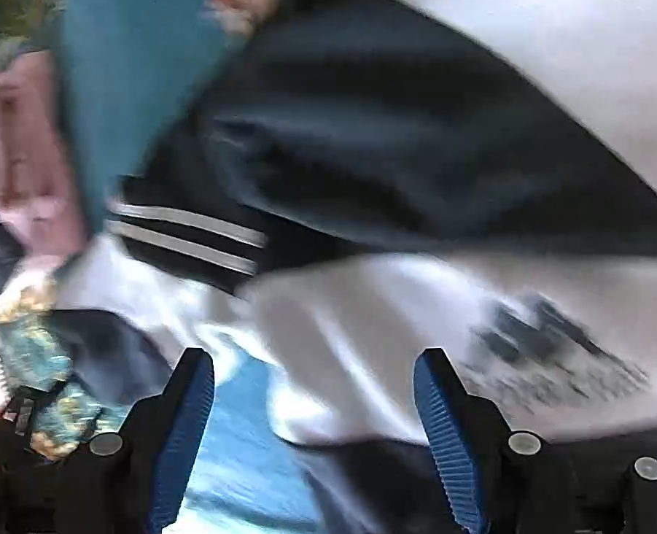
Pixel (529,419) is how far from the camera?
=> 235 mm.
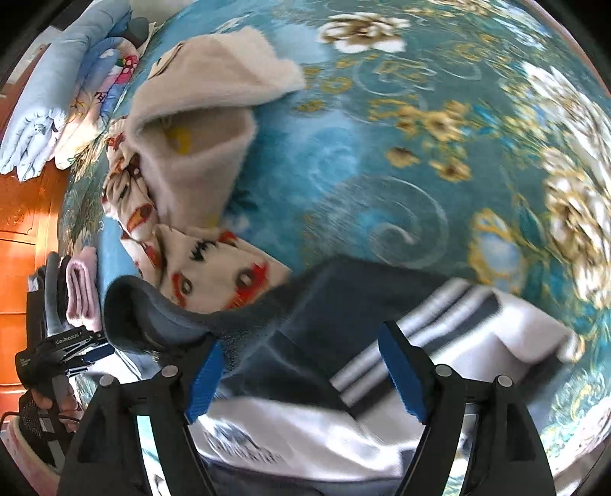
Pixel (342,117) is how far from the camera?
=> 232 mm.
